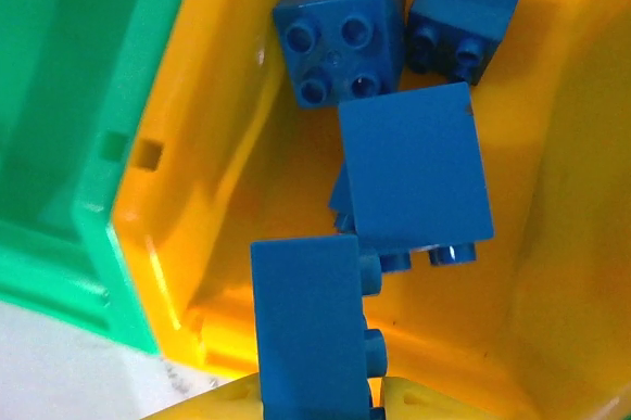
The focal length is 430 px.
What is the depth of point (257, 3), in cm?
11.4
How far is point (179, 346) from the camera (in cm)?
12.8
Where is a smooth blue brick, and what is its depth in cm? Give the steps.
Position in the image: (307, 331)
Endpoints: (260, 371), (367, 363)
Size in pixels = sqrt((367 - 260)^2 + (371 - 363)^2) = 107 px
Real size ≈ 1.9 cm
Depth = focal length * real size / size in pixels = 430 * 1.9 / 107 = 7.6 cm
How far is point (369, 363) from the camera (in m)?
0.080
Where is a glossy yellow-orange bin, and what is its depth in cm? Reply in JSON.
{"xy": [584, 244], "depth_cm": 11.3}
